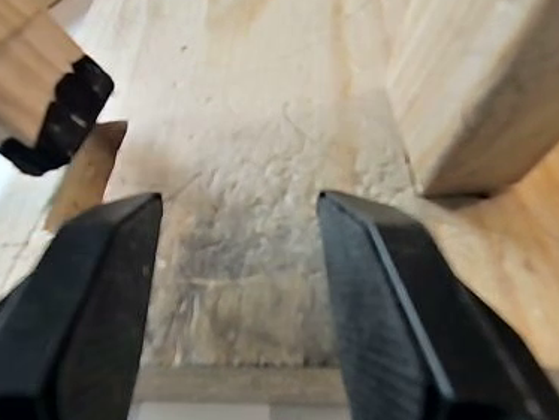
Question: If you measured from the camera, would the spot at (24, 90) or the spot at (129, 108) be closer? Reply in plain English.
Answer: Pretty sure it's the spot at (24, 90).

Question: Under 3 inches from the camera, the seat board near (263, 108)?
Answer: nope

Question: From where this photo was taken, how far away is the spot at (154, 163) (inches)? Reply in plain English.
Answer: The spot at (154, 163) sits about 4.7 inches away.

